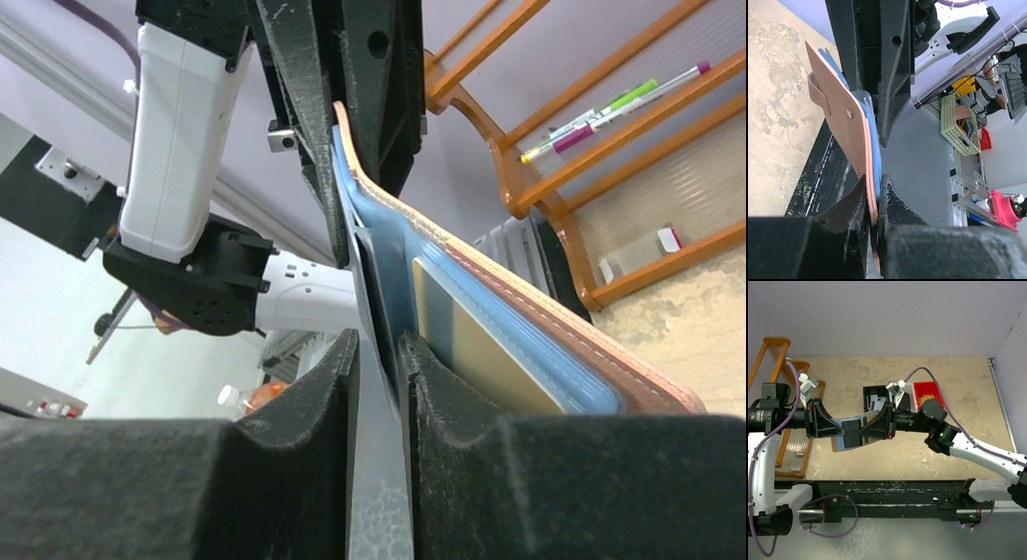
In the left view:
Input: gripper has to go right for the tan-yellow credit card near (490,339)? Return a boolean.
Output: true
Input: Is the card holder near (549,308) on the gripper's right or left side?
Output: Right.
Input: What is the distance that the fingertips are from the thin grey card near (374,297), in mm? No need to be exact.
Output: 17 mm in a straight line.
